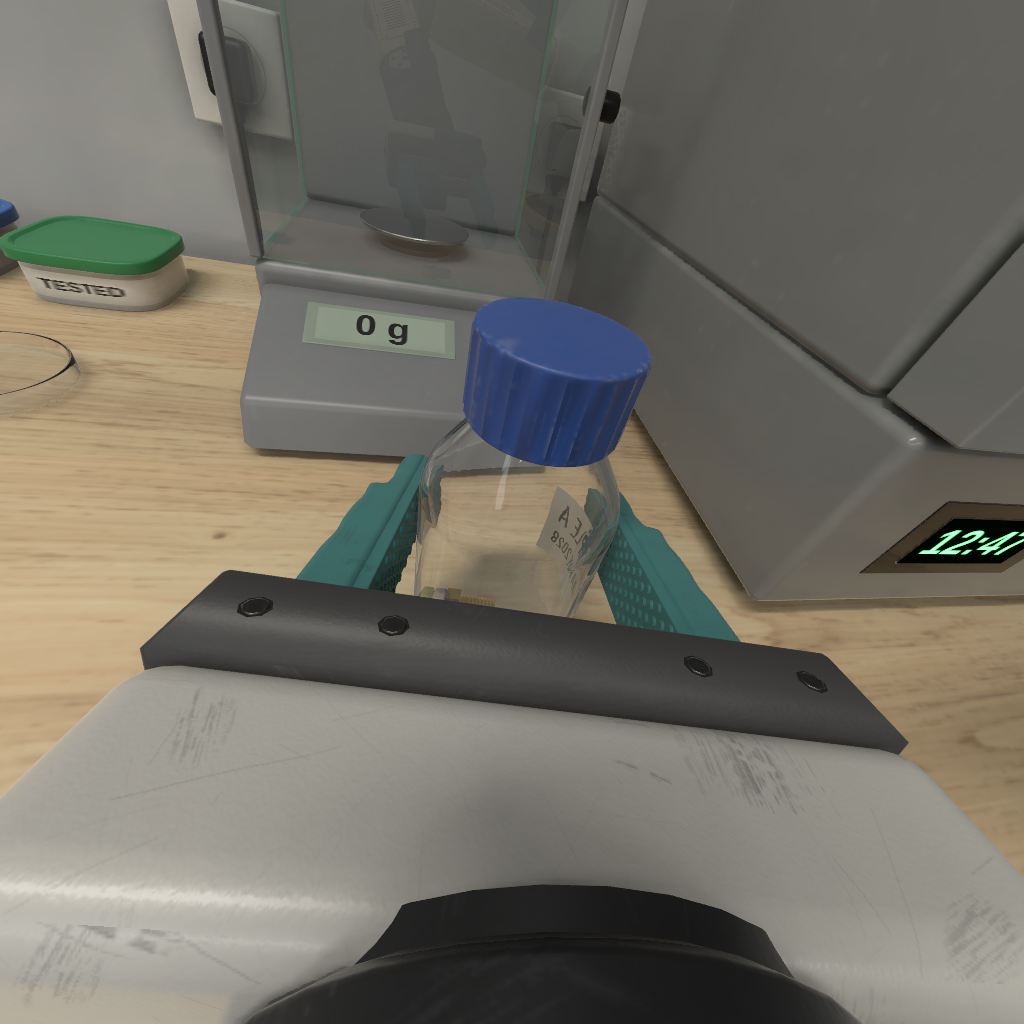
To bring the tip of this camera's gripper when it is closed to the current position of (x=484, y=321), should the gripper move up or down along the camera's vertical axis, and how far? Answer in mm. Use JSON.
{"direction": "up", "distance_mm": 41}

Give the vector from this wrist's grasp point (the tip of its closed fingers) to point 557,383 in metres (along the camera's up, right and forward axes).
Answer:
(0.022, 0.011, -0.089)

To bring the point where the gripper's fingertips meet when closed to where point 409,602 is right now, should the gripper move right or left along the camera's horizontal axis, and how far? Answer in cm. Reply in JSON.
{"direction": "left", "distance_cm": 1.7}

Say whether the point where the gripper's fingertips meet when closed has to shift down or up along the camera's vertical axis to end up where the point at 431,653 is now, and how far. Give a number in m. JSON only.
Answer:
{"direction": "down", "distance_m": 0.027}

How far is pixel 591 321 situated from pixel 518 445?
44 millimetres

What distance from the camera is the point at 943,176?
16.0cm

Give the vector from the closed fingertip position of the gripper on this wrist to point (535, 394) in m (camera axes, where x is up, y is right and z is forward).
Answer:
(0.021, 0.006, -0.087)

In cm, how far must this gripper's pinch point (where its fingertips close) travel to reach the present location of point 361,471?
13.9

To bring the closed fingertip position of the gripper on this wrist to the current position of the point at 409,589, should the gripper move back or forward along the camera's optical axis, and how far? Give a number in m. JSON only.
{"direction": "forward", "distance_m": 0.040}

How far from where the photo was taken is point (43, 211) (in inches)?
18.03

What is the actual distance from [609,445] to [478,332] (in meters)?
0.045

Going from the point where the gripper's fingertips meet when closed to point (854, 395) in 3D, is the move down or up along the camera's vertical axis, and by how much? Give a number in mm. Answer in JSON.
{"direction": "up", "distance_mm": 45}

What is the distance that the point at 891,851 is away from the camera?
0.048m

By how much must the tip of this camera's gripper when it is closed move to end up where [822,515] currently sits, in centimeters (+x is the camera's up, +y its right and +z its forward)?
(-0.8, 14.6, 1.7)

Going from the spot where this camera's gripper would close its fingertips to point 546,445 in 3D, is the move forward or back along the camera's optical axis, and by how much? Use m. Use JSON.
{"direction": "back", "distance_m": 0.078}

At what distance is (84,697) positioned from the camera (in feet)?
0.541

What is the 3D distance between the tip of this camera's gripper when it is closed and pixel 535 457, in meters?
0.075

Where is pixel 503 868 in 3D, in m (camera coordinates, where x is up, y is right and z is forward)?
(-0.033, -0.001, 0.040)

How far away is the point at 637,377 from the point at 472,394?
42 millimetres

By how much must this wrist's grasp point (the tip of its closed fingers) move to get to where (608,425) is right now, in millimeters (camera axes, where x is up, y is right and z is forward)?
(16, 25, -76)
